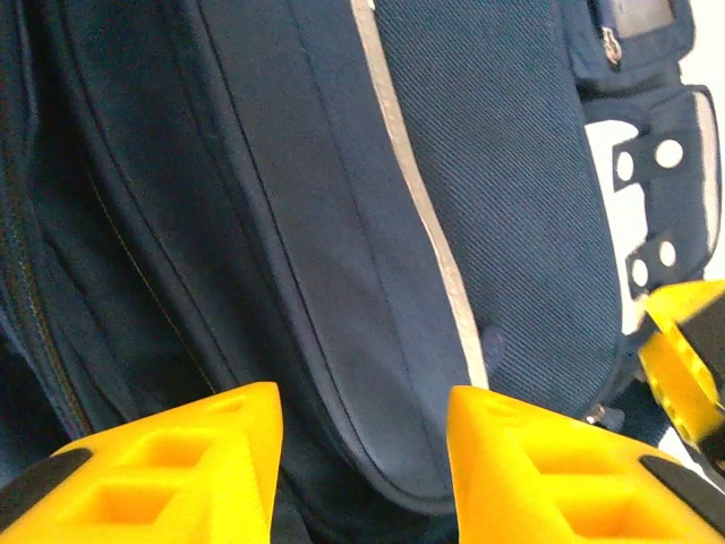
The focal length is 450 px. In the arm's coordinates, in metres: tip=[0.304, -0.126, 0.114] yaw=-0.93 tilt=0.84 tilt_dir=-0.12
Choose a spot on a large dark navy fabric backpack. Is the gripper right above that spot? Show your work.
Large dark navy fabric backpack: at (338, 201)
Spot straight below the gripper: (252, 368)
Offset right in the picture ≈ 0.016 m
Offset up in the picture ≈ 0.053 m
Picture right, in the arm's axes = (cos(yaw), sin(yaw)) = (cos(-0.93), sin(-0.93)) = (0.598, -0.802)
Picture up, in the arm's axes = (-sin(yaw), cos(yaw)) = (0.802, 0.598)
Move = offset right × picture right + offset up × picture up = 0.016 × (0.598, -0.802) + 0.053 × (0.802, 0.598) = (0.052, 0.019) m
Target = tip + move = (0.304, -0.126) + (0.052, 0.019) = (0.356, -0.107) m
Distance to move = √(0.052² + 0.019²) = 0.055 m
Lined up (within 0.02 m)? 0.055 ≥ 0.02, so no
